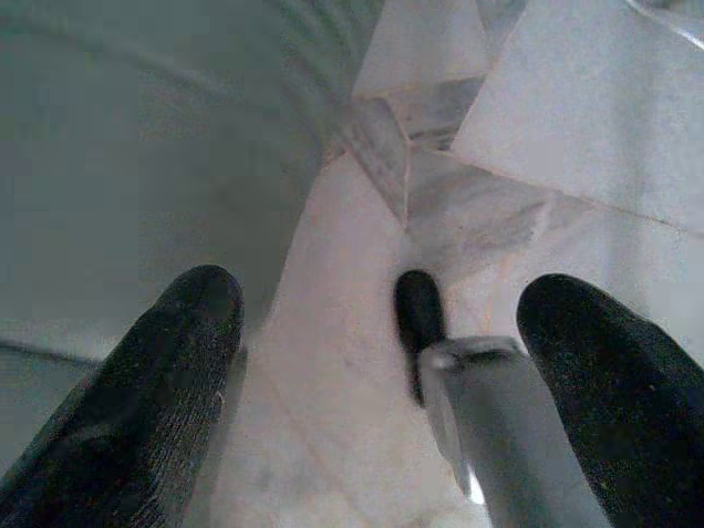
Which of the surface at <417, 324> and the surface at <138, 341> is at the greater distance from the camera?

The surface at <417, 324> is more distant.

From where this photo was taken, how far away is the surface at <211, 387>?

Around 8.3 centimetres.

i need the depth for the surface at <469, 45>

Roughly 65.6 centimetres from the viewpoint.

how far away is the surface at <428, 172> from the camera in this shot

Its depth is about 65.8 centimetres.

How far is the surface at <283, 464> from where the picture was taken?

It's 65.8 centimetres away.

